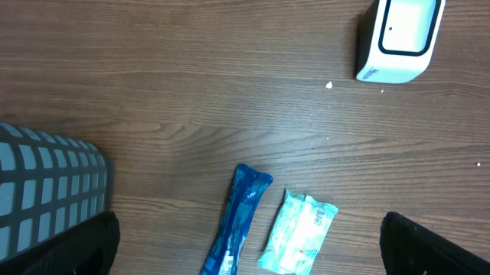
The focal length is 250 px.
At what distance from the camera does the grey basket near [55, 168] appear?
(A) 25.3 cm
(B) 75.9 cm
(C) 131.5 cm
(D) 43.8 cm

A

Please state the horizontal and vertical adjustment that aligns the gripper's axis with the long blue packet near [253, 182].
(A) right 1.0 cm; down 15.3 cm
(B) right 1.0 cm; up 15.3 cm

A

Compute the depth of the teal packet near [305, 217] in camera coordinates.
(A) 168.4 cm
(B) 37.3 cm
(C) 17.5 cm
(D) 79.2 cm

B

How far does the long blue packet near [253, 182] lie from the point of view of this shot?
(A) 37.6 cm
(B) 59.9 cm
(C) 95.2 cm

A

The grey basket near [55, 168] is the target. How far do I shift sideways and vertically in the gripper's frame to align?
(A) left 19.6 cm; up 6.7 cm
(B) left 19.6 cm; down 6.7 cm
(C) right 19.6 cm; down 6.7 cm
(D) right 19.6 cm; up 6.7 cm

B

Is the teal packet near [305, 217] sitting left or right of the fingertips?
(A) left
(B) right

B

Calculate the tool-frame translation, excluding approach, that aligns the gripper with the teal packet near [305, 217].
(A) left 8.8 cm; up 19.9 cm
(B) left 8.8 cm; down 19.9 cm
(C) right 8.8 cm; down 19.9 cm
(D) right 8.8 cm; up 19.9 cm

C

